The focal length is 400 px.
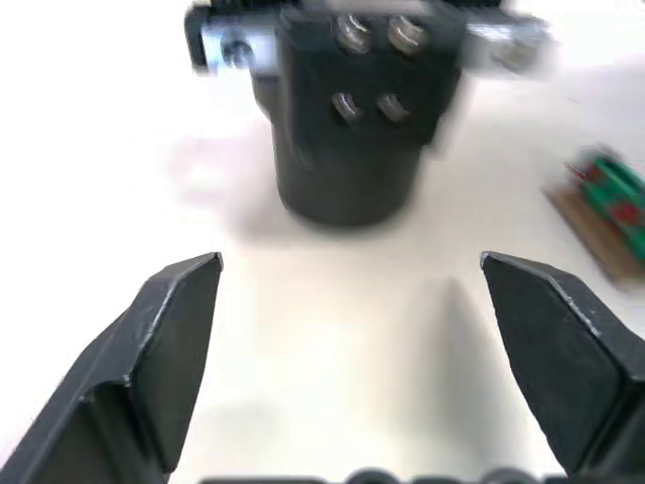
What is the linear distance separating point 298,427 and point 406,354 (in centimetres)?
3.2

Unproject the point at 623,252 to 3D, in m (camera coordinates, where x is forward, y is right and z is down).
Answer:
(0.117, 0.091, 0.004)

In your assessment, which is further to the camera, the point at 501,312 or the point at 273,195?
the point at 273,195

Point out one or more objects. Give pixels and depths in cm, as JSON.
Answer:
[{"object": "block", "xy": [605, 216], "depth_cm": 12.5}]

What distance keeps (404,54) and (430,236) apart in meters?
0.060

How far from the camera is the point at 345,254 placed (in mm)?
117

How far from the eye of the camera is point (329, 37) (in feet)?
0.241

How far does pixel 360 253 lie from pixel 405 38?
2.38 inches

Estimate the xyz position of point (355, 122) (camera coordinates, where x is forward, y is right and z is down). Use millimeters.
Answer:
(86, 7, -26)

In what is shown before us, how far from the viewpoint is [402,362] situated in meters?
0.098

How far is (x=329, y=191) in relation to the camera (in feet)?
0.377

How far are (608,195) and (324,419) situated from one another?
111 mm

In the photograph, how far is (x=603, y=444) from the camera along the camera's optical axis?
2.42 inches

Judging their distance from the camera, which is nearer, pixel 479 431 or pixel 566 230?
pixel 479 431

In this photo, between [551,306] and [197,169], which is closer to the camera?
[551,306]

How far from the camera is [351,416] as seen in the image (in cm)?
8.9

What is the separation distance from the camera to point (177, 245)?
11.9 centimetres

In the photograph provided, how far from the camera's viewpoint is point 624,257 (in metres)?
0.116
